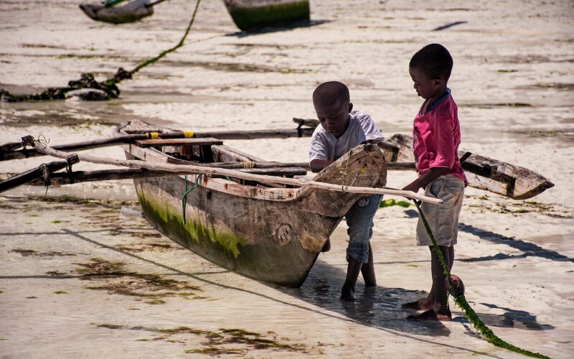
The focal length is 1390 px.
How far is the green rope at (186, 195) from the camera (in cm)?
1041.4
